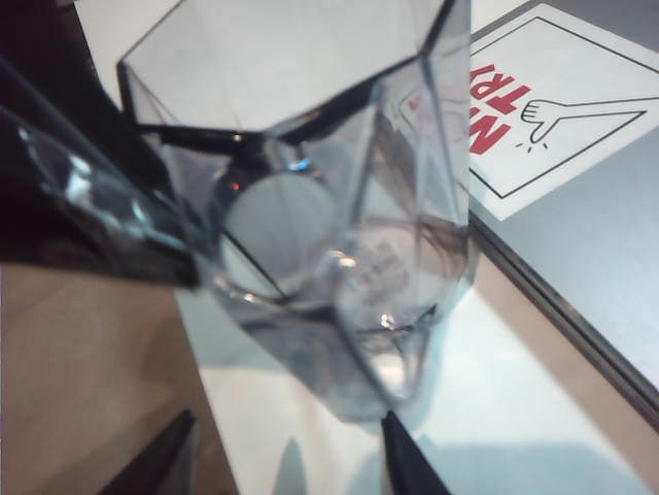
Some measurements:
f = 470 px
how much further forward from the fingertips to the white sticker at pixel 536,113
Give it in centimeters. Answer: about 11.6 cm
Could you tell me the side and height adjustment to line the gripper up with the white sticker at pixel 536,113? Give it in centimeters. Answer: 8.2 cm right; 3.2 cm up
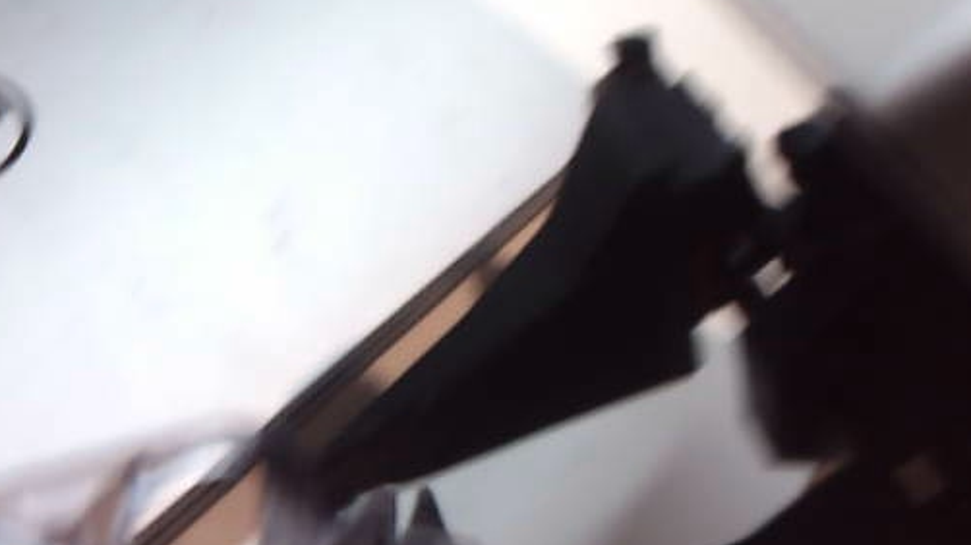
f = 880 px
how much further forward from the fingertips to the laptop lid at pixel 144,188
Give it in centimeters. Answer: about 12.9 cm
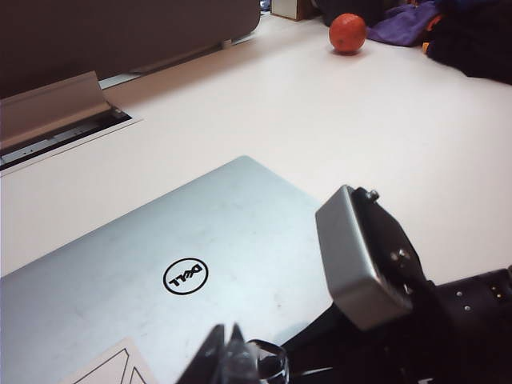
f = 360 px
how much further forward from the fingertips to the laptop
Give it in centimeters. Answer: about 22.5 cm
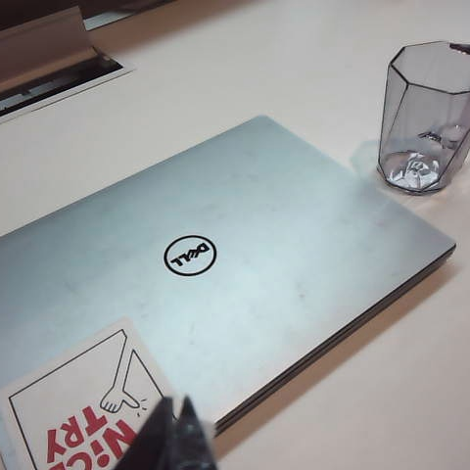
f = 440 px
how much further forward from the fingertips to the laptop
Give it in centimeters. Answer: about 21.1 cm
